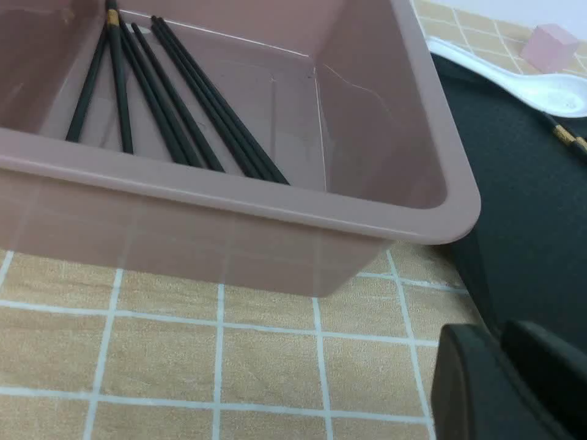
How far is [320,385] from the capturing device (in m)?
0.247

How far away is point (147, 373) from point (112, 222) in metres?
0.064

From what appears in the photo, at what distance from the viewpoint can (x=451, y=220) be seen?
0.211m

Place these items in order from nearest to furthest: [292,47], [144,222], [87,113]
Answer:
[144,222] < [87,113] < [292,47]

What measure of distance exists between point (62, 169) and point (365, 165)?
0.608ft

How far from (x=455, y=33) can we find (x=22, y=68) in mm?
443

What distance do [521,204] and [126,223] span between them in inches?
11.17

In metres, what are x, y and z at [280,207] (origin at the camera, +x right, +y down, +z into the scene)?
(-0.004, -0.004, 0.188)

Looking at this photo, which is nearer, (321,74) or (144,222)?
(144,222)

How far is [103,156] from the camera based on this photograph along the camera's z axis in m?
0.179

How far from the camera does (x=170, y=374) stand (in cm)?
22.9

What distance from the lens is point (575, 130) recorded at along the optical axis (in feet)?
1.600

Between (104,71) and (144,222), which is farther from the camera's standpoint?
(104,71)

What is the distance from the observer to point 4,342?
218 mm

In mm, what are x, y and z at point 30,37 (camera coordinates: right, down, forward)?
(-141, -98, 296)

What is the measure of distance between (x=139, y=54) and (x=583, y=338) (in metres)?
0.326

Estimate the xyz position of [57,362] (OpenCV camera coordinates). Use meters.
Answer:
(-0.094, 0.057, 0.219)

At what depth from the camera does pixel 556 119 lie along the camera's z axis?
1.621 ft

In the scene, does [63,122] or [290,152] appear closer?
[63,122]

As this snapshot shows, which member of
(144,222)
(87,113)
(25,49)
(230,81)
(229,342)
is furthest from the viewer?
(230,81)

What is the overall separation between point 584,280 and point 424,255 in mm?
108

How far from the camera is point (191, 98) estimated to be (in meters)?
0.367

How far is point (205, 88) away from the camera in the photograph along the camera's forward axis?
1.220ft
